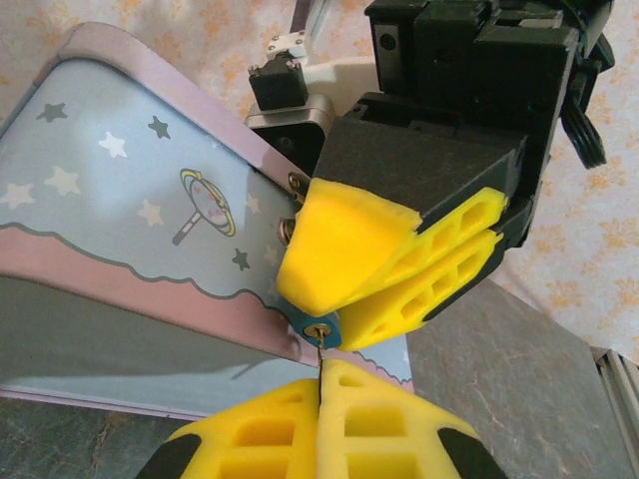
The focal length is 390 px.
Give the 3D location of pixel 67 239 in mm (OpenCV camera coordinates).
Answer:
(-50, 0, 79)

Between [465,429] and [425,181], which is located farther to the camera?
[425,181]

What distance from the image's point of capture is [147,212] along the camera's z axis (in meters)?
0.095

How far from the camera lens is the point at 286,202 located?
139 mm

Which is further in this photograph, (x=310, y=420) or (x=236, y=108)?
(x=236, y=108)

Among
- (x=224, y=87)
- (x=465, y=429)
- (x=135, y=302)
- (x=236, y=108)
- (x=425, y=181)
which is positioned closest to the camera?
(x=465, y=429)

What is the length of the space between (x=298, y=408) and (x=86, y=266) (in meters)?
0.051

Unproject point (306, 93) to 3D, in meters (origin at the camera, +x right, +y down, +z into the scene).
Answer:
(-0.004, -0.065, 0.173)

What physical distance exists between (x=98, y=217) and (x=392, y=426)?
0.073 m

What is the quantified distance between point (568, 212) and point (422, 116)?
0.589 m

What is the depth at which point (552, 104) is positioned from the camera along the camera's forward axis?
10.8cm

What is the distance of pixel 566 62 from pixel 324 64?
10.0cm

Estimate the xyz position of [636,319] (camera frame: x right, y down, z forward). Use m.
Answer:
(0.493, 0.122, 0.596)

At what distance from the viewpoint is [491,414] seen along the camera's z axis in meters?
0.353

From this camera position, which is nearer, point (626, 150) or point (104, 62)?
point (104, 62)

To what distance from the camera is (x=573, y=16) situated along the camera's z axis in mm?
152

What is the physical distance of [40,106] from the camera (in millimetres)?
85

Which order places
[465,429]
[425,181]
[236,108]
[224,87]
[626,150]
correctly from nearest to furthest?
[465,429] → [425,181] → [626,150] → [224,87] → [236,108]

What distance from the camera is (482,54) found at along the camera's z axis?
11.1 centimetres

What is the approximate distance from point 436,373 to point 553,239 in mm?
389

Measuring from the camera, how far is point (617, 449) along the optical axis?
39.4cm

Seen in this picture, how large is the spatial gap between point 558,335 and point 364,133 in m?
0.590

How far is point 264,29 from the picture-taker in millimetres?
663
